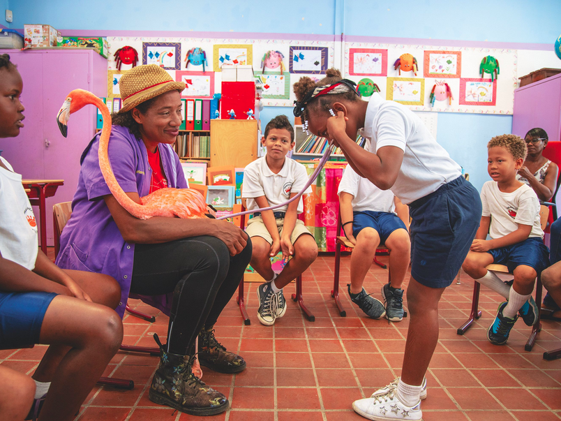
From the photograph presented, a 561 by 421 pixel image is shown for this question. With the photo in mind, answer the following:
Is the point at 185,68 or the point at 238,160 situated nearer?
the point at 238,160

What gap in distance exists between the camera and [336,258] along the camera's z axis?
8.74ft

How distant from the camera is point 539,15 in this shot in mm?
4833

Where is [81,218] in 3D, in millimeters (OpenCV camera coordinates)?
(-742, 29, 1338)

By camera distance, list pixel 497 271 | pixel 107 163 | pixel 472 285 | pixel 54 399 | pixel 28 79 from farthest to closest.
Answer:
pixel 28 79 > pixel 472 285 > pixel 497 271 > pixel 107 163 > pixel 54 399

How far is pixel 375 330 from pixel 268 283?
70 centimetres

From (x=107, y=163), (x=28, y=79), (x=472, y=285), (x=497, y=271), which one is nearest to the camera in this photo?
(x=107, y=163)

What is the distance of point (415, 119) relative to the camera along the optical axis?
1347 millimetres

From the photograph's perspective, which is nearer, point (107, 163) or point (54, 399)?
point (54, 399)

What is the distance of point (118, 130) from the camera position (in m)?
1.38

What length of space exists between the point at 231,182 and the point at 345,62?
2455 mm

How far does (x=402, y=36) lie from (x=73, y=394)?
5.21 meters

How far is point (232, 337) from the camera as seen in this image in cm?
200

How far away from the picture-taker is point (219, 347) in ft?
5.52

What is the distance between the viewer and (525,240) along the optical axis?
2133 millimetres

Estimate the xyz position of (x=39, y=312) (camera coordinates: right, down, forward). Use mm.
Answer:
(-597, 252, 890)

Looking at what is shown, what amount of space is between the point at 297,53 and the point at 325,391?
4286 millimetres

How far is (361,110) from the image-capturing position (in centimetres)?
139

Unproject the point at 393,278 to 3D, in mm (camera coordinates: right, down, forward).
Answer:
(742, 450, 2379)

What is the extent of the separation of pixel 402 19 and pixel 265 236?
4.05m

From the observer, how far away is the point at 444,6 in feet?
15.7

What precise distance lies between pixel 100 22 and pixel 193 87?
1.44 meters

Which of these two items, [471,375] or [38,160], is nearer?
[471,375]
